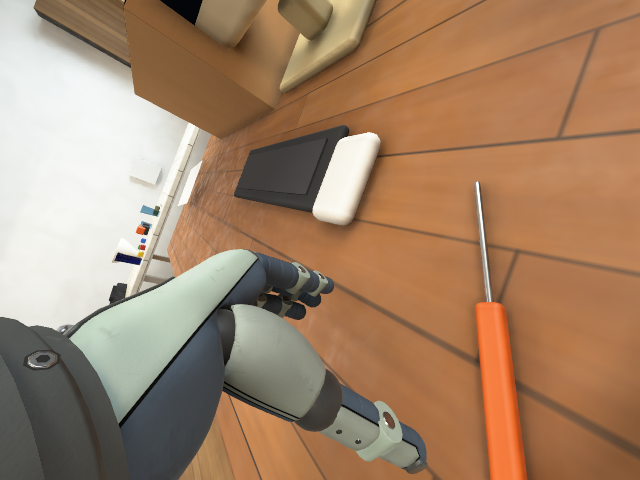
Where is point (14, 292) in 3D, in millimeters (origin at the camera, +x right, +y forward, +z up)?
(-3472, 3018, -597)

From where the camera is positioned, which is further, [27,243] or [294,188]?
[27,243]

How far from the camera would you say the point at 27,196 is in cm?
293.1

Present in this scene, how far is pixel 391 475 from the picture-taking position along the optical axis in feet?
0.72

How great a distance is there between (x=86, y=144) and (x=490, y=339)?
13.956ft

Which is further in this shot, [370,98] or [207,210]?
[207,210]

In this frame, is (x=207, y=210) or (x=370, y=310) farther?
(x=207, y=210)

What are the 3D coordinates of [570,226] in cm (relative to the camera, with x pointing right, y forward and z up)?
(17.0, 18.0, 0.9)

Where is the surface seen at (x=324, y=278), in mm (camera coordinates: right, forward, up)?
(3, 170, -25)

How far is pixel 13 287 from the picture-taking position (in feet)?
9.86

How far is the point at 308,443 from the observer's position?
0.30 m

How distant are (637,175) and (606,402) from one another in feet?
0.44

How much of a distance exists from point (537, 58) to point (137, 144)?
4.14m

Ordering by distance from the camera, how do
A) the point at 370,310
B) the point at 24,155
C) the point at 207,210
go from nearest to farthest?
the point at 370,310
the point at 207,210
the point at 24,155

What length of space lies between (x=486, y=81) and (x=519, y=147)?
91mm

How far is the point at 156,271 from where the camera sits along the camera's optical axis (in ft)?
12.29

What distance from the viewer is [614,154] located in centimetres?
17.4

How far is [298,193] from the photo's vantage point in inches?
17.96

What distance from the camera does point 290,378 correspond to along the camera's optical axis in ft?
0.25

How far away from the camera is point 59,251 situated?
315.8 cm

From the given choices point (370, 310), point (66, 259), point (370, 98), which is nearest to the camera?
point (370, 310)

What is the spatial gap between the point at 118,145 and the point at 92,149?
264 millimetres

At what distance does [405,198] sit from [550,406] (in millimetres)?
206
